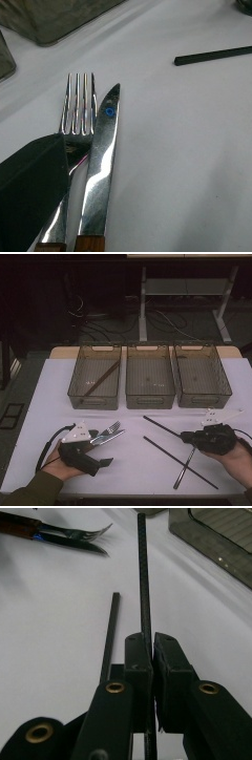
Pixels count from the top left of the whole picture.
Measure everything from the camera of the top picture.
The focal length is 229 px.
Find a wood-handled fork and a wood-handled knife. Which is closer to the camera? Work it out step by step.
Wood-handled fork: pixel (78, 102), depth ~ 16.5 cm
Wood-handled knife: pixel (103, 152), depth ~ 13.8 cm
Compare the depths: 13.8 < 16.5
Answer: wood-handled knife
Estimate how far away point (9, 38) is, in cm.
20.2
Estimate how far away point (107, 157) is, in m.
0.14
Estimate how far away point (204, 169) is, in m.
0.14
